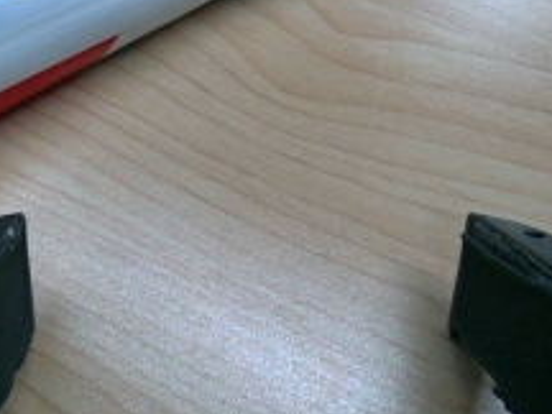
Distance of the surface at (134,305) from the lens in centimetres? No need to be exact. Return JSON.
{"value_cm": 10}
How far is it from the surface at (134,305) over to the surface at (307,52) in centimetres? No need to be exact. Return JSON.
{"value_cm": 8}
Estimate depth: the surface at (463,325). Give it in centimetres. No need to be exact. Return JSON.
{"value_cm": 10}
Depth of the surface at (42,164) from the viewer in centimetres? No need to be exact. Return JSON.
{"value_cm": 12}
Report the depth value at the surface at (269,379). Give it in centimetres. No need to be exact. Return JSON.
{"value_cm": 10}
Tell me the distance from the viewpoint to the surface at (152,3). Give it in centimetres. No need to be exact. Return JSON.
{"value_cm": 12}
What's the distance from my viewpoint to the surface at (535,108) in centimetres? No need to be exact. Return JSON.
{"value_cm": 14}
